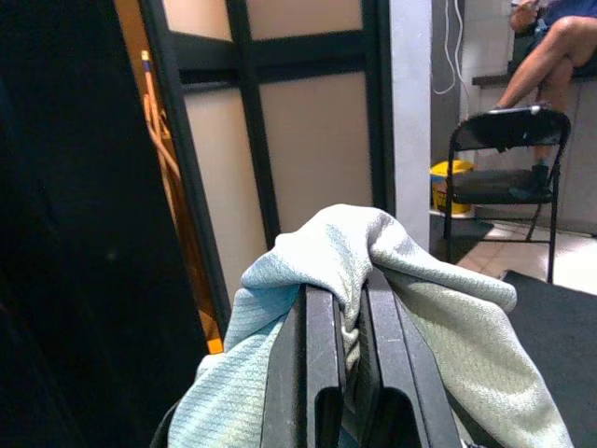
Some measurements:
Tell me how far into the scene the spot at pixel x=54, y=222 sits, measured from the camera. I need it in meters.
It's about 0.261 meters away.
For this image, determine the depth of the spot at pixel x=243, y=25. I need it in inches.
The spot at pixel x=243, y=25 sits about 32.2 inches away.
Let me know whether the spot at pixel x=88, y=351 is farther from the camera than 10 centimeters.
Yep
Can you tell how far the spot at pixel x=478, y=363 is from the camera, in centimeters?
It's roughly 10.3 centimeters from the lens.
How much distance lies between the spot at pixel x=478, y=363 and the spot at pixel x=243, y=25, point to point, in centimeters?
It's about 86.8 centimeters.
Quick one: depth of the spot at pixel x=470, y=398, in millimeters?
Estimated at 101 millimeters.
